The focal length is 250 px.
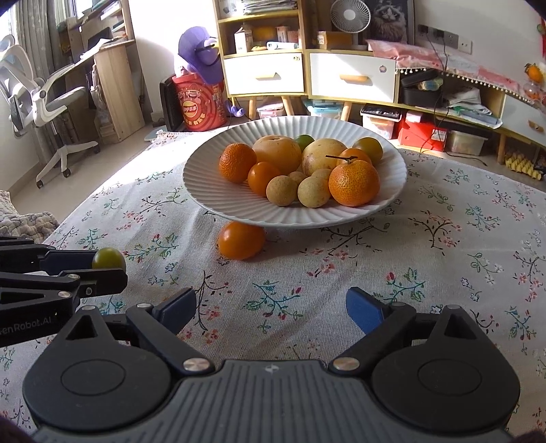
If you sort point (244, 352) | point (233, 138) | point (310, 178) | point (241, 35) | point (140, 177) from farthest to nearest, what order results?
point (241, 35), point (140, 177), point (233, 138), point (310, 178), point (244, 352)

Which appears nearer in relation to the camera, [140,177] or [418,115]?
[140,177]

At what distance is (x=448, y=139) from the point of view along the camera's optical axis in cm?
90.2

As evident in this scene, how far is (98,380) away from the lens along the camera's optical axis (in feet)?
0.13

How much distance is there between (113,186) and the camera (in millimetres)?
299

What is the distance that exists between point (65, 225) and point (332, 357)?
326 mm

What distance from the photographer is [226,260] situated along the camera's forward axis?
19.3 centimetres

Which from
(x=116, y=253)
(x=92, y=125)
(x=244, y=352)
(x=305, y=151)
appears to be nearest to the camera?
(x=244, y=352)

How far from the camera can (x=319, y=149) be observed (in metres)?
0.22

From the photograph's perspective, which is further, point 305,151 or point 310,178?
point 305,151

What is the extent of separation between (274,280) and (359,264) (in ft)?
0.20

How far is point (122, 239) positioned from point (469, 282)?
0.30m

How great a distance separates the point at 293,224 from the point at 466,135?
120.0cm

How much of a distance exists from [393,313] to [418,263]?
104mm

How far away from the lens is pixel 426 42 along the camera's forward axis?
77.1 centimetres

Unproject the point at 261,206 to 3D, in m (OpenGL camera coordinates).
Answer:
(-0.008, 0.020, -0.206)

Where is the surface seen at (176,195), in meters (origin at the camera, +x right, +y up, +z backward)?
(-0.101, 0.038, -0.259)

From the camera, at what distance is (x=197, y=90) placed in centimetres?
112.8

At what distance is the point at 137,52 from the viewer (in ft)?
4.05

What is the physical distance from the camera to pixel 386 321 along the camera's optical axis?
76 mm

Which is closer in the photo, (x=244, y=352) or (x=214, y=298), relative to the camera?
(x=244, y=352)

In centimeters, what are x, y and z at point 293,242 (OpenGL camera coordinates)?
(1.8, -0.8, -19.8)

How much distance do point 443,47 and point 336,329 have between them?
125.6 cm
